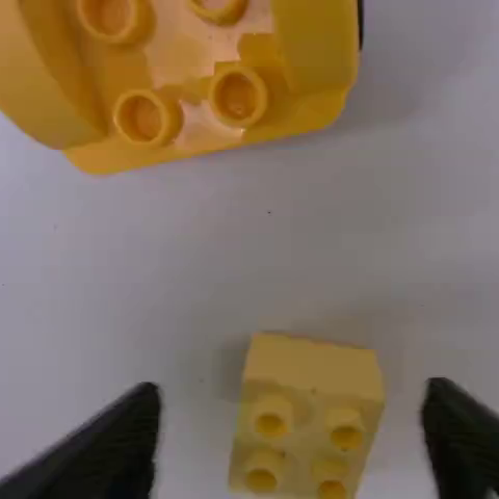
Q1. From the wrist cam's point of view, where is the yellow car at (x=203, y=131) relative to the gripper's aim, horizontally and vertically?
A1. left by 0.6 inches and up by 2.4 inches

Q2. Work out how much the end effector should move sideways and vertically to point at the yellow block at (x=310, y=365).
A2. right by 0.1 inches and up by 0.3 inches

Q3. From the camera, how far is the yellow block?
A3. 3.7 inches

